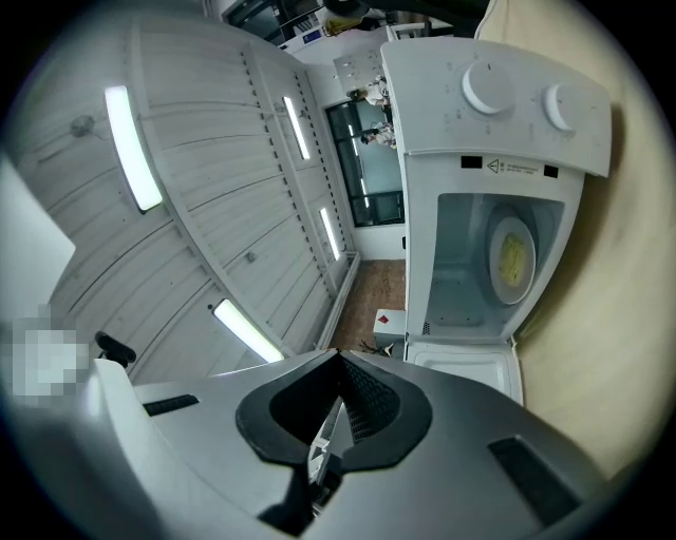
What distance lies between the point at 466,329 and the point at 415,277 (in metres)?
0.231

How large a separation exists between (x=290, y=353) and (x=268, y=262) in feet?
4.822

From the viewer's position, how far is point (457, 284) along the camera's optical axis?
0.388 meters

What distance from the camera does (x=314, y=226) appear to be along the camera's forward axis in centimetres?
304.9

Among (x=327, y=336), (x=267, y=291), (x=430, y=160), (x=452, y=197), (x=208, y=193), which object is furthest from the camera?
(x=327, y=336)

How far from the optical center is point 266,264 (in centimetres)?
220.7

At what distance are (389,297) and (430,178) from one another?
141.77 inches

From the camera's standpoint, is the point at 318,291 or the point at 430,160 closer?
the point at 430,160

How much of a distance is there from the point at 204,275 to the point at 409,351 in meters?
1.928

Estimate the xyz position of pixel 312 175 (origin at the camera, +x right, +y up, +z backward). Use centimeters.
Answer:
(-57.3, 207.4, -321.0)

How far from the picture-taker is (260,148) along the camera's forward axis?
6.411 feet

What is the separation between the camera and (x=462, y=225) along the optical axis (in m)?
0.370

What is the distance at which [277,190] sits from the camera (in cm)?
236.0

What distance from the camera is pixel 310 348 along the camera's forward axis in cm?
305.3

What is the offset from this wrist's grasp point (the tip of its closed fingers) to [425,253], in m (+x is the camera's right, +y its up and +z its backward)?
(0.111, 0.072, -0.070)

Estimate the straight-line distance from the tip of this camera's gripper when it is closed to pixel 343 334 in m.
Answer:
3.287

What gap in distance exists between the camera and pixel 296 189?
2.609 metres

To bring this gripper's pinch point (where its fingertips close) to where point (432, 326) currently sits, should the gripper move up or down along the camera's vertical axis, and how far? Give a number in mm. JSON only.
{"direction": "down", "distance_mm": 74}

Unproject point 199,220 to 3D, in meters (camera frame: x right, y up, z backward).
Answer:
(-1.454, 0.507, -1.323)

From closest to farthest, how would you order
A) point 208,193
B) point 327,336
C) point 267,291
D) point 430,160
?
point 430,160
point 208,193
point 267,291
point 327,336

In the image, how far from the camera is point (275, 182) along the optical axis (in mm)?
2306

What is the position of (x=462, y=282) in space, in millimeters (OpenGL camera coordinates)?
(351, -37, -386)

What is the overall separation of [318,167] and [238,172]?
224.9 cm

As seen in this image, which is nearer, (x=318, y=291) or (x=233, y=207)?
(x=233, y=207)

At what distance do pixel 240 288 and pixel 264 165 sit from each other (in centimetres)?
186.8

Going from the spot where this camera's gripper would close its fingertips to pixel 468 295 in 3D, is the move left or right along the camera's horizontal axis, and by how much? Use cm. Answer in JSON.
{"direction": "right", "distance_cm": 34.7}

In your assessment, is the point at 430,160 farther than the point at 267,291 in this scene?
No
